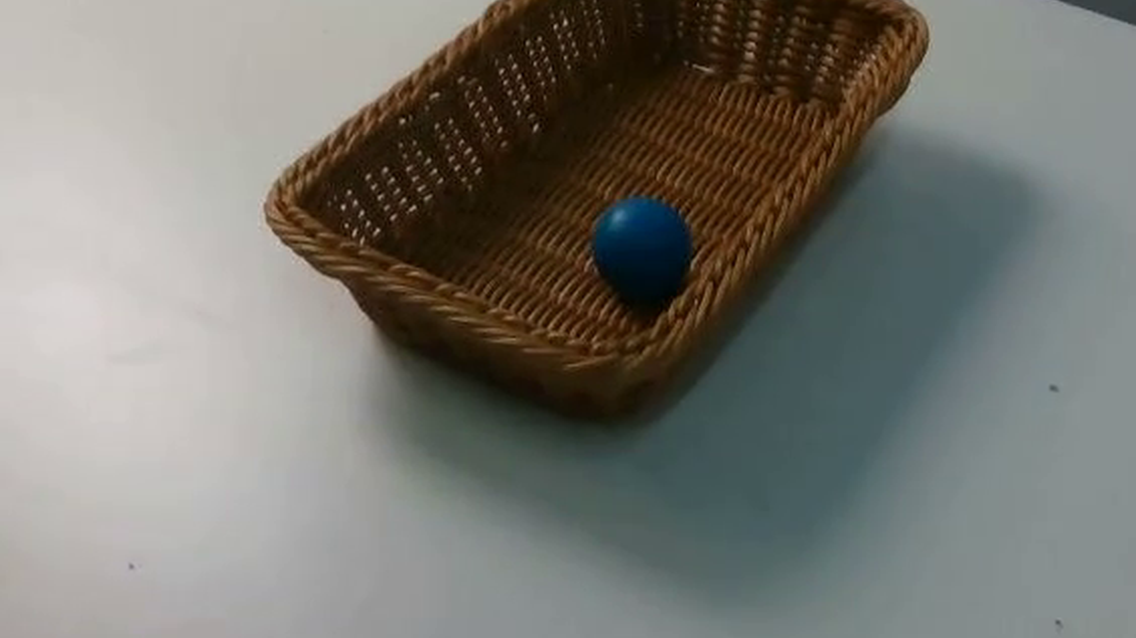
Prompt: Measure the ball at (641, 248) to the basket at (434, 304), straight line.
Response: It comes to 10.2 cm.

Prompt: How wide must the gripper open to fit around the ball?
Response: It measures about 4.4 cm.

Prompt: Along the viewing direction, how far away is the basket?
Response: The camera is 48.2 cm from the basket.

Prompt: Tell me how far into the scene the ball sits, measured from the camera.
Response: Its depth is about 53.5 cm.

